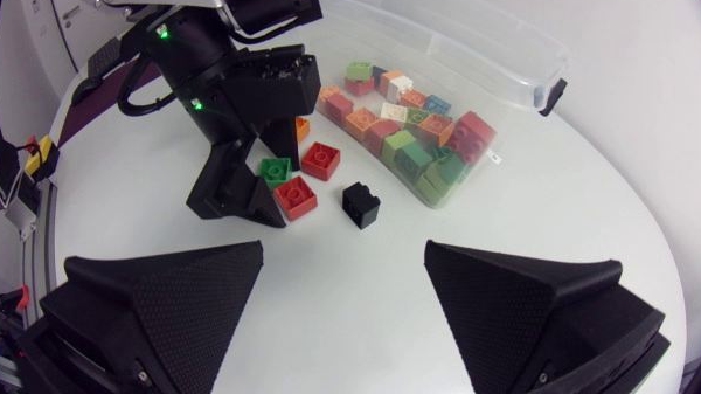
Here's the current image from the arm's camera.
What's the depth of the spot at pixel (139, 230) in this frame? Give it in inches. Digits only.
=> 9.4
Quick one: depth of the spot at pixel (363, 179)? Give it in inches. Digits only.
=> 11.5
Give me the depth of the spot at pixel (319, 54). Give it in inches. Digits only.
=> 10.4
Distance of the spot at pixel (400, 21) from the lens? Give it in inches. Digits only.
=> 5.6
How far does the spot at pixel (193, 156) lie from the point of view of this shot? Give it in inches. Digits only.
=> 11.9
distance from camera to the spot at pixel (366, 55)? Give it in inches. Digits only.
=> 8.1
